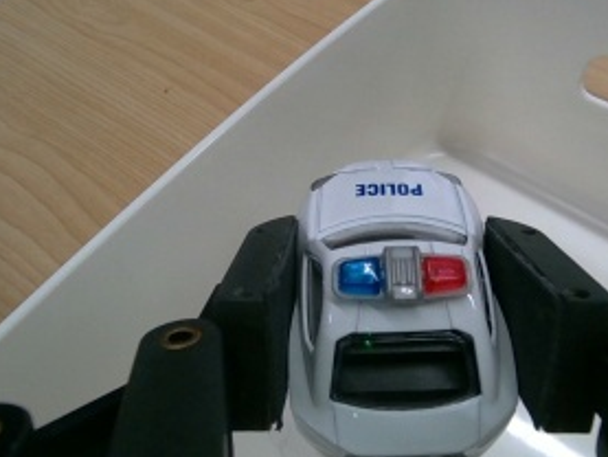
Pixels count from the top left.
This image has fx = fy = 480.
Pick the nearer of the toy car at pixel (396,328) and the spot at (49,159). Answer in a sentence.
Looking at the toy car at pixel (396,328) and the spot at (49,159), what sits nearer the lens is the toy car at pixel (396,328).
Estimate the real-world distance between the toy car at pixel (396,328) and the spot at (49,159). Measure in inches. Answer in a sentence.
The straight-line distance between the toy car at pixel (396,328) and the spot at (49,159) is 10.0 in.
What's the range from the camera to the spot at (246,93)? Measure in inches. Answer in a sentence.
Along the camera's viewing axis, the spot at (246,93) is 11.0 in out.
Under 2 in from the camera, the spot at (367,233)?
No
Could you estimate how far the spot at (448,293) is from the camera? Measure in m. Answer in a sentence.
The distance between the lens and the spot at (448,293) is 0.079 m.
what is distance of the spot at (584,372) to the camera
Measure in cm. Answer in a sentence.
Seen from the camera, the spot at (584,372) lies at a depth of 6.9 cm.
